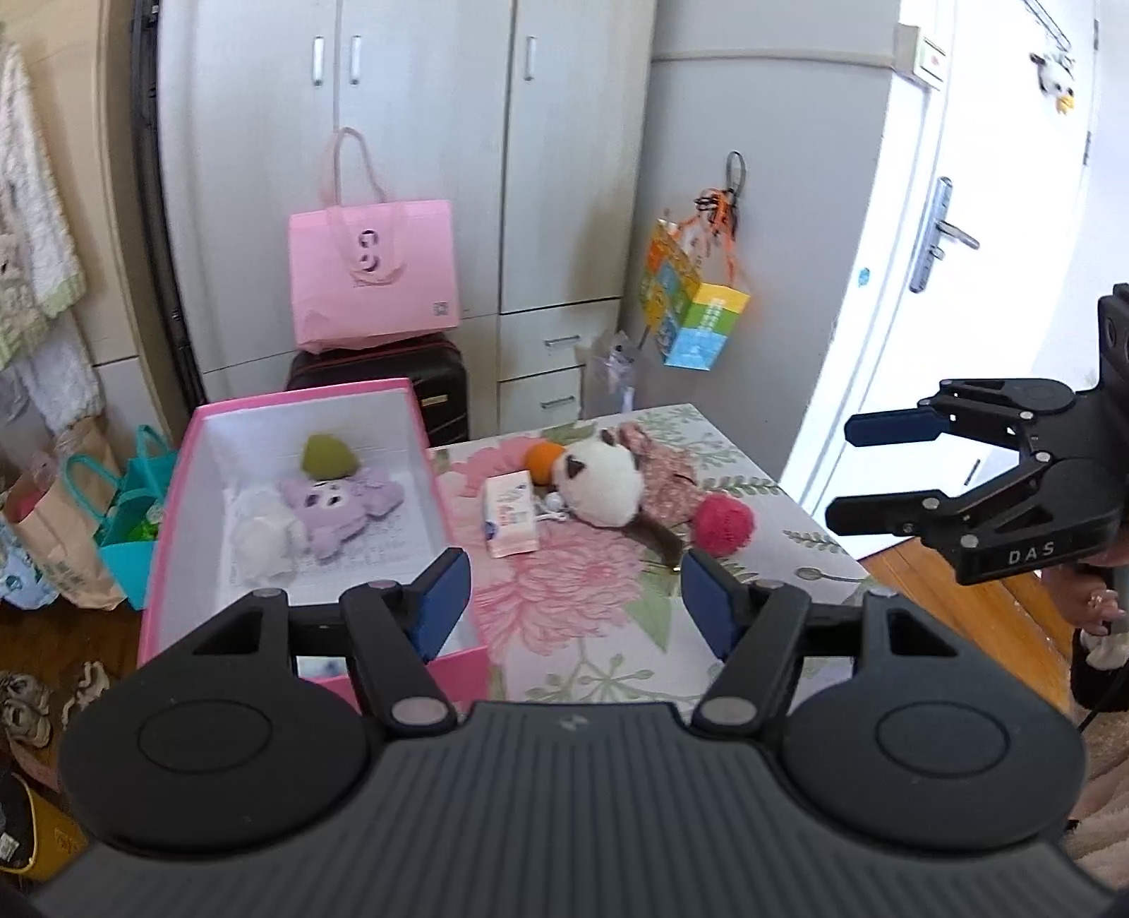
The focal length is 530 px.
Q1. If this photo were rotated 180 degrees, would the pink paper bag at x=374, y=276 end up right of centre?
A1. Yes

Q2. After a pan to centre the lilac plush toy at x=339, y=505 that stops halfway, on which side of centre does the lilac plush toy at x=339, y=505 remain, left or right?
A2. Left

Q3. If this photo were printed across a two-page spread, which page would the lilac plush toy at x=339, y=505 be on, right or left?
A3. Left

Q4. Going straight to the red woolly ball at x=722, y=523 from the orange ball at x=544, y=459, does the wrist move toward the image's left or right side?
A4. Right

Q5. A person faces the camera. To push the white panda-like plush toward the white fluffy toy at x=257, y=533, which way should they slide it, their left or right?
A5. Right

